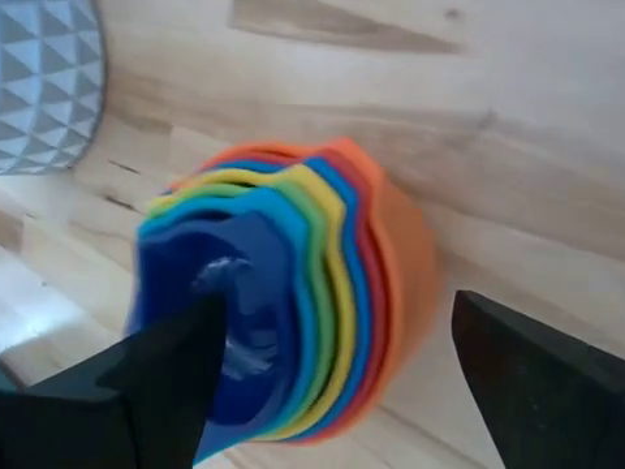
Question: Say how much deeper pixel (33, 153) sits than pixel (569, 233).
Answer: about 10.5 centimeters

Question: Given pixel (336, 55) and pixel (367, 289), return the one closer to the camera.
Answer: pixel (367, 289)

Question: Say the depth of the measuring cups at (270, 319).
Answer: about 9.9 centimeters

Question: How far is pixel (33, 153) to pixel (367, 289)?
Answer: about 22.3 centimeters

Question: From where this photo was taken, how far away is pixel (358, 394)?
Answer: about 10.2 centimeters

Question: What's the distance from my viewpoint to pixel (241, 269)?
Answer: about 10.7 centimeters

